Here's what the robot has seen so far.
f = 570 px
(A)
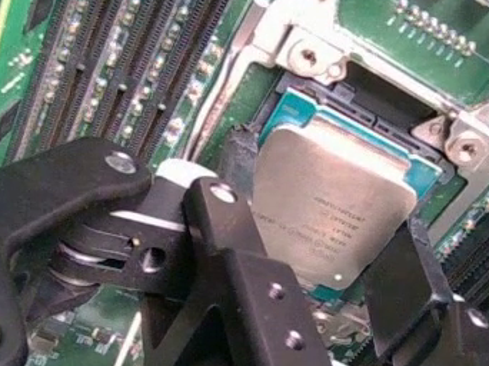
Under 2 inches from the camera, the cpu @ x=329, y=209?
No.
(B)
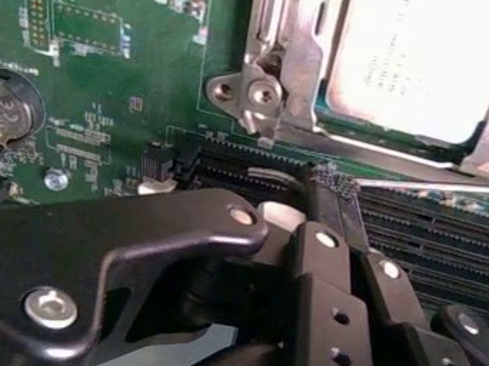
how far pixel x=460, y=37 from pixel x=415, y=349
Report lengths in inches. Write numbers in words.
Three inches.
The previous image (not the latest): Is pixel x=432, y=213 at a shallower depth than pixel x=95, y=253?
No.
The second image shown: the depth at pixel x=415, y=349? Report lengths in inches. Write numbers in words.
Four inches.
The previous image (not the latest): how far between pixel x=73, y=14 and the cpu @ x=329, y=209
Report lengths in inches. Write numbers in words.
Three inches.
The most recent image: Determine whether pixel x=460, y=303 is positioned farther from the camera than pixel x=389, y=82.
Yes.
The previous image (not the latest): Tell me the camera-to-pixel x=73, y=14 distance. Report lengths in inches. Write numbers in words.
Five inches.
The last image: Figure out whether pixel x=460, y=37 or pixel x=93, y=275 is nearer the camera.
Pixel x=93, y=275.
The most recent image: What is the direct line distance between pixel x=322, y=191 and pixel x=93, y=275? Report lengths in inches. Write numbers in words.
Three inches.
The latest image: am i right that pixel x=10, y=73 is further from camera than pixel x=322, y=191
Yes.
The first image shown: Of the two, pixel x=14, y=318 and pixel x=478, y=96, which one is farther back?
Pixel x=478, y=96.
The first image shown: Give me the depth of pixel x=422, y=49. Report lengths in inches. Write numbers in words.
Five inches.
